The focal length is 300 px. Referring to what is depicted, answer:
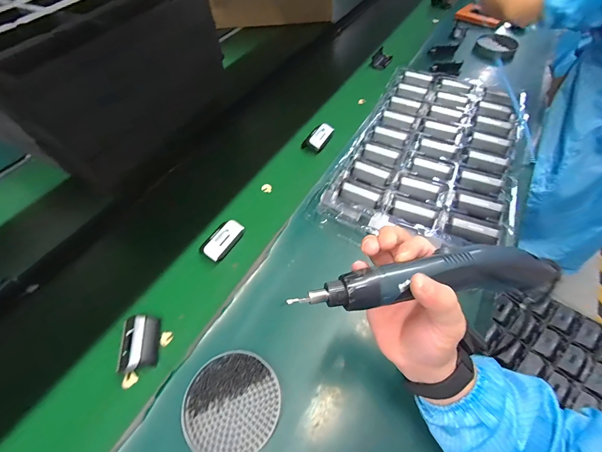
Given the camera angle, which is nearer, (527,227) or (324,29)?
(527,227)

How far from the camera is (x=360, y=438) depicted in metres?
0.381

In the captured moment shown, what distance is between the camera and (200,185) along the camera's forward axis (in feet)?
2.243

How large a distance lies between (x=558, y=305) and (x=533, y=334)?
0.114 m

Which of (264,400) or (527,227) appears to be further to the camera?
(527,227)

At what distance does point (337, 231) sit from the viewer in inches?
20.22

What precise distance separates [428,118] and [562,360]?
668mm

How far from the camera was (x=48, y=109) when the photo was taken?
0.519m

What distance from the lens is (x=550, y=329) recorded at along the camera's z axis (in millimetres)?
769

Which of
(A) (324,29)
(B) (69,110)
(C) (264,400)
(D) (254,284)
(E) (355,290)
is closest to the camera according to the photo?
(E) (355,290)

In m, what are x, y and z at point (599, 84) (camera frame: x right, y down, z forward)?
(0.627, -0.297, 0.634)

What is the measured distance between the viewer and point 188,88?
0.648 metres

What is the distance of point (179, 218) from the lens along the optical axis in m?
0.659

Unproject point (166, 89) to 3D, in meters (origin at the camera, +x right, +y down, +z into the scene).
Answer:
(-0.275, -0.277, 0.616)

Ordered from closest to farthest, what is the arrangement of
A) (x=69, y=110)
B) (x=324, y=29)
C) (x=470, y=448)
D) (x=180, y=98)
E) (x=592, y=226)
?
1. (x=470, y=448)
2. (x=69, y=110)
3. (x=180, y=98)
4. (x=592, y=226)
5. (x=324, y=29)

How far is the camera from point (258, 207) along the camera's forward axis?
24.48 inches

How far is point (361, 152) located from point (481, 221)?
0.238 m

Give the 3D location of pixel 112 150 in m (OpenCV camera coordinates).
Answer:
(-0.371, -0.149, 0.594)

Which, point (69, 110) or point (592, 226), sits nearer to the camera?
point (69, 110)

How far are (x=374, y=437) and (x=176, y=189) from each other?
565 millimetres

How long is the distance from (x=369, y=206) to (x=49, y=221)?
34.74 inches

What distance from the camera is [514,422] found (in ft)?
0.960

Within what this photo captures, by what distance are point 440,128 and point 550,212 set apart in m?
0.411
